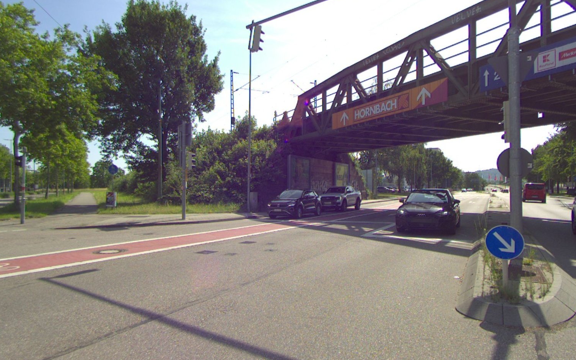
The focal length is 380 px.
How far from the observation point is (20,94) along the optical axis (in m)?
19.3

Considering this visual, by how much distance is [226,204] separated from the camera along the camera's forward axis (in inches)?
928

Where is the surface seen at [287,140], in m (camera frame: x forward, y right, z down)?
(30.03, -0.10, -3.04)

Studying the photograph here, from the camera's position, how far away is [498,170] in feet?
25.2

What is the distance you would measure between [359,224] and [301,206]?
6.71 m

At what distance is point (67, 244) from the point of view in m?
9.72

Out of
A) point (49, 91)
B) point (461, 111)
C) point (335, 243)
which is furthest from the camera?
point (49, 91)

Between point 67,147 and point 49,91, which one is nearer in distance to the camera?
point 49,91

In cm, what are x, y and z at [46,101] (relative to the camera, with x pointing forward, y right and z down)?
(2017, -1349, -420)

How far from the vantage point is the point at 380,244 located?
30.8 ft

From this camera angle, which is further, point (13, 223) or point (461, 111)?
point (461, 111)

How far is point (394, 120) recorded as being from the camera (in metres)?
22.7

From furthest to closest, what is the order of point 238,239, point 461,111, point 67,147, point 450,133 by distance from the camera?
point 67,147
point 450,133
point 461,111
point 238,239

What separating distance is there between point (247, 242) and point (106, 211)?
42.3ft

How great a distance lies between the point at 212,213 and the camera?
19195 mm

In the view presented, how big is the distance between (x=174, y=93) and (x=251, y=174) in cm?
1023

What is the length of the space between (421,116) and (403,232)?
13.5 m

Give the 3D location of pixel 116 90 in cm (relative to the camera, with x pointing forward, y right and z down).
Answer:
(2886, -1354, -676)

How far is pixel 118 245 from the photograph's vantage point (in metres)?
9.53

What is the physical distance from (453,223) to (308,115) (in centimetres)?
1715

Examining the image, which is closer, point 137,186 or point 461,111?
point 461,111

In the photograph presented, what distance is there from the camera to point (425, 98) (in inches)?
716

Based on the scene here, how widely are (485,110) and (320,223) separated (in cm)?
1319
